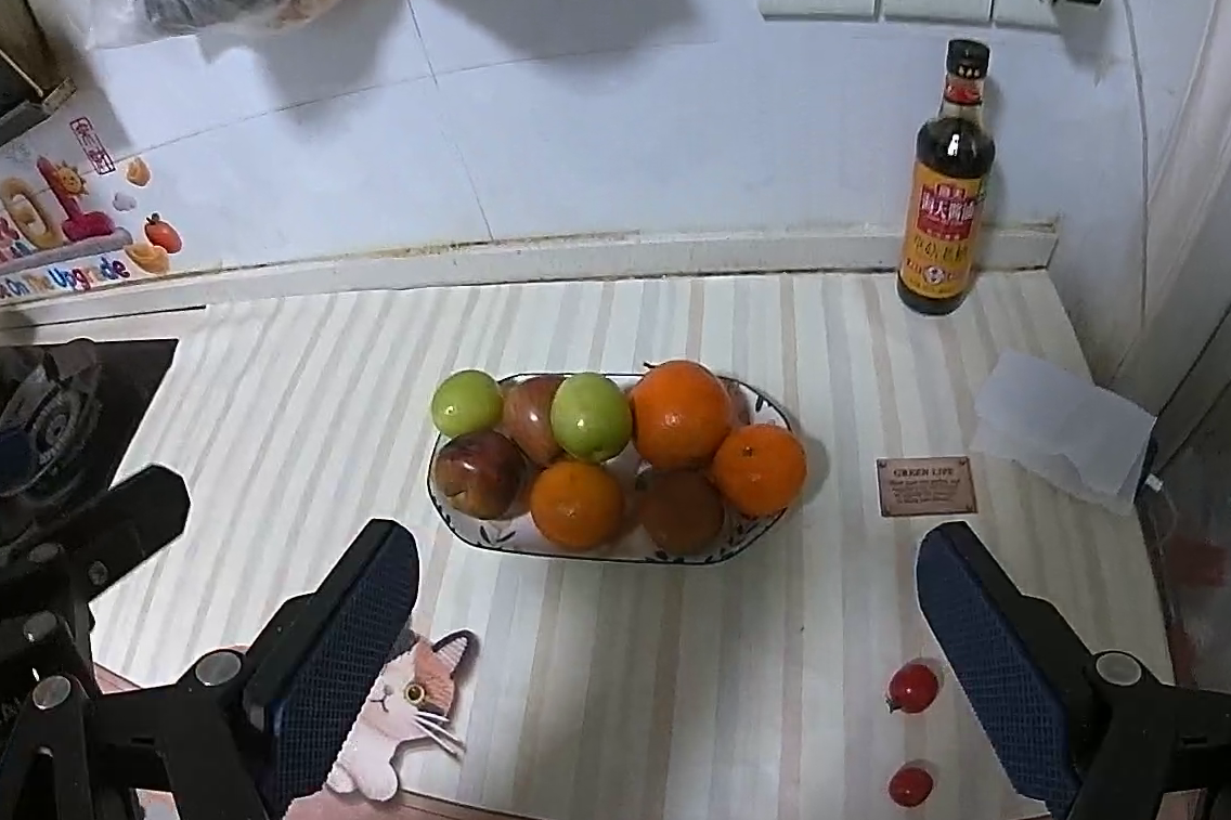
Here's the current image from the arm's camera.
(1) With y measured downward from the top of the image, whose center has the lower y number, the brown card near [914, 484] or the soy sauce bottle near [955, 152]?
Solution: the soy sauce bottle
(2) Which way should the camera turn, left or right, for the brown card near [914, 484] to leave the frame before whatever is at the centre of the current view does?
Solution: left
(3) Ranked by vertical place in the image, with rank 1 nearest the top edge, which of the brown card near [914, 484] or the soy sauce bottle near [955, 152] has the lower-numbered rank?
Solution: the soy sauce bottle
